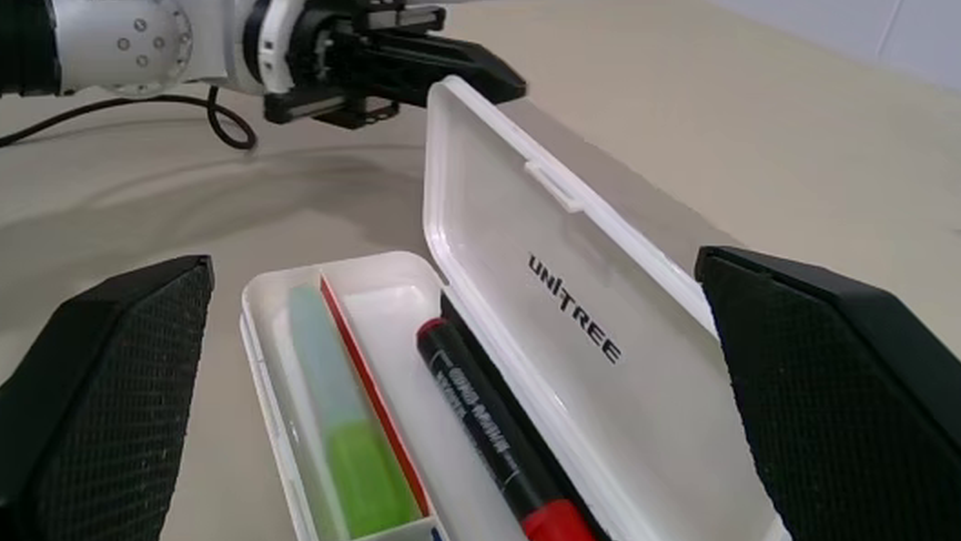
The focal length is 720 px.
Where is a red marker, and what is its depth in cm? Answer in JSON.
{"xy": [552, 525], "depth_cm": 23.2}
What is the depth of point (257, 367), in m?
0.31
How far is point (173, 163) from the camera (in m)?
0.46
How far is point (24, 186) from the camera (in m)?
0.42
